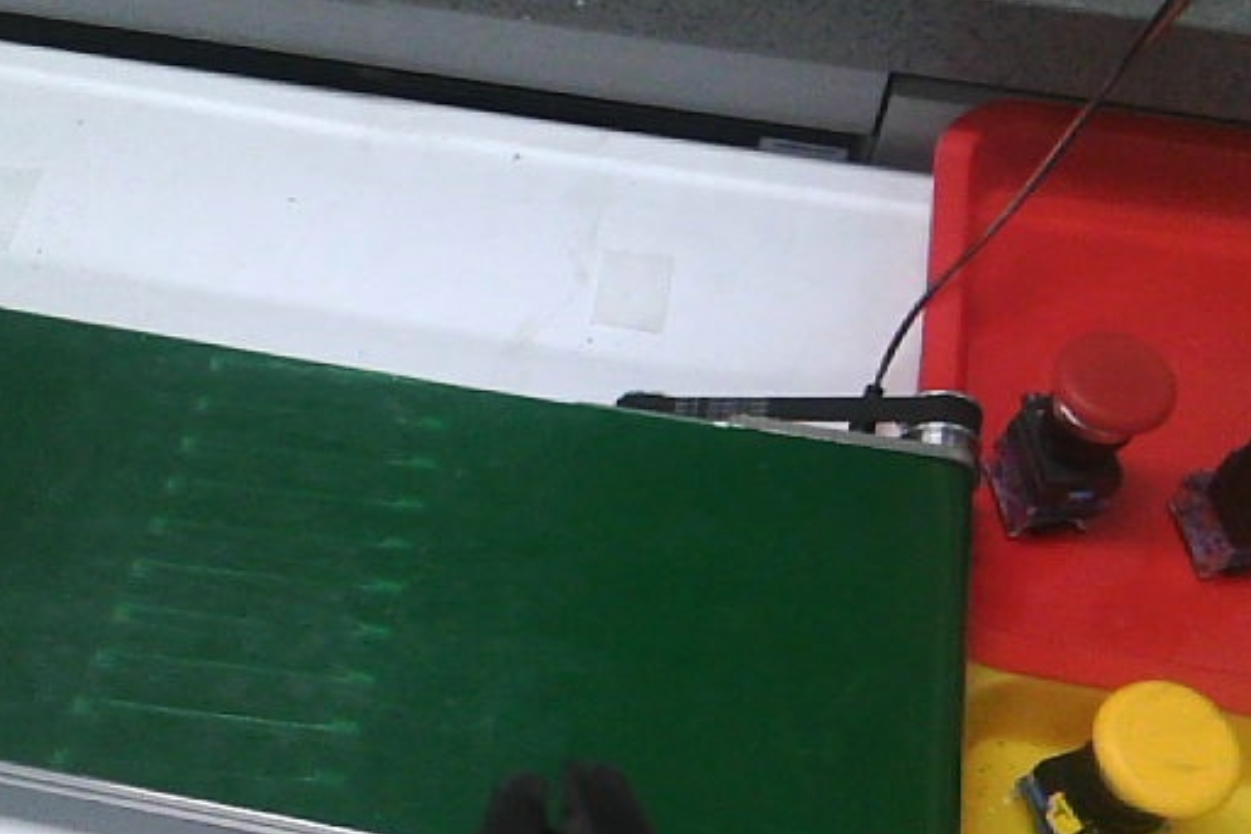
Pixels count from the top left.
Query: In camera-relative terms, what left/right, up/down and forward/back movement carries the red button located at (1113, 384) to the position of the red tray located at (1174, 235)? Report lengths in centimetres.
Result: 8.3 centimetres right, 7.7 centimetres up, 12.7 centimetres forward.
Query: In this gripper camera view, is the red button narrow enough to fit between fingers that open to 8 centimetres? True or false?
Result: True.
